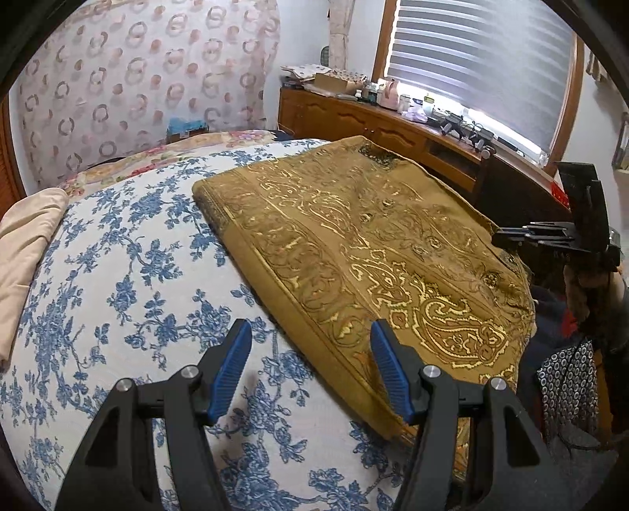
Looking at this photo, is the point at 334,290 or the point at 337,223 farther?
the point at 337,223

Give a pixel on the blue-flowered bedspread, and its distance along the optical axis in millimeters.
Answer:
[118,283], 158 millimeters

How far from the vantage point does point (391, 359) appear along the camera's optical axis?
0.277 ft

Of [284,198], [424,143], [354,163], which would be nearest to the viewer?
[284,198]

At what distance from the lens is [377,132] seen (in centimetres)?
129.7

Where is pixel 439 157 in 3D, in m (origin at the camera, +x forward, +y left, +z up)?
(1.077, -0.678, 0.557)

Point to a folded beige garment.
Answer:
[28,251]

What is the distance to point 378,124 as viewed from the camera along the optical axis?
126.5 cm

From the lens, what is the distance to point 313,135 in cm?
176.5

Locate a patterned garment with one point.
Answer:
(570, 389)

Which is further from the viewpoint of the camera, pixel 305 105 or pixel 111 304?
pixel 305 105

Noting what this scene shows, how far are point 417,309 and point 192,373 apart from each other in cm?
14.8

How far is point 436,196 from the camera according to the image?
27.7 cm

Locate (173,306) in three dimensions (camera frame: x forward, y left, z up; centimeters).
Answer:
(15.6, 10.3, -3.3)

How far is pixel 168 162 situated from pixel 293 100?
1.355m

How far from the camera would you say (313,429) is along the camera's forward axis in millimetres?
113

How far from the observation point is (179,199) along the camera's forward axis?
254mm

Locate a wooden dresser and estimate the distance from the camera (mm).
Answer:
(393, 122), 1177 mm

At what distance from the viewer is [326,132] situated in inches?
64.33

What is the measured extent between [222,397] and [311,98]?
6.677 ft

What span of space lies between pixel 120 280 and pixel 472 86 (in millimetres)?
1891
